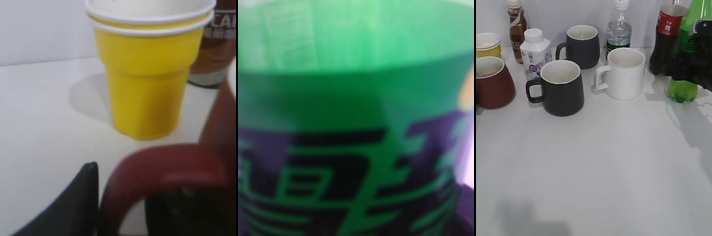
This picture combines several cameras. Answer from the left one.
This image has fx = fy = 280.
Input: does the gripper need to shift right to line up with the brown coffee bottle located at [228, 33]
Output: Yes
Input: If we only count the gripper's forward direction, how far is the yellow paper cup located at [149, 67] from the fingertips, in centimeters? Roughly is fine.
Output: 5 cm
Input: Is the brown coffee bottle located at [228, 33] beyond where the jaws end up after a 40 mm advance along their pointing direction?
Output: Yes
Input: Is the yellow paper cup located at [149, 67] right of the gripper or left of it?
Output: Right
